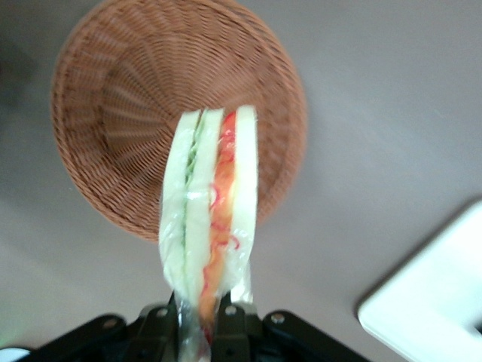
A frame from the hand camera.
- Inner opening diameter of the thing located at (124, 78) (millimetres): 277 millimetres
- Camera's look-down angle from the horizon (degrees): 72 deg
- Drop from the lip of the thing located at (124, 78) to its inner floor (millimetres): 47 millimetres
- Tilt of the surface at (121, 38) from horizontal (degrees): 60 deg
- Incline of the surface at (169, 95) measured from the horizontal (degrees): 4 deg
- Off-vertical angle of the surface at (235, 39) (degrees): 30 deg
